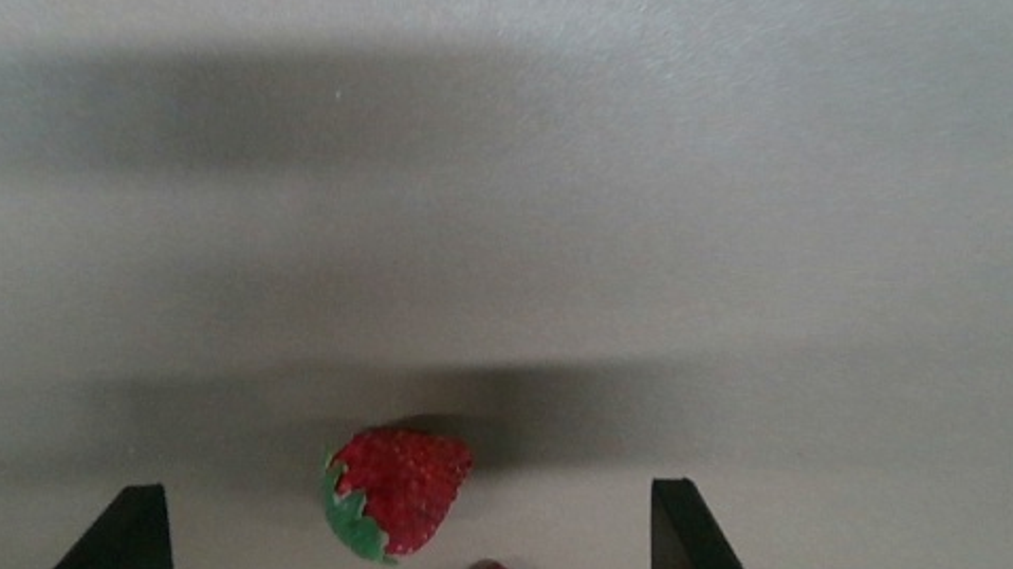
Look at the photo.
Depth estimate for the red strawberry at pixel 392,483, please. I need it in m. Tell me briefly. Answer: Maybe 0.200 metres.
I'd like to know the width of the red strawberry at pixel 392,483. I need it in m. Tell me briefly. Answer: About 0.031 metres, judging by the image.
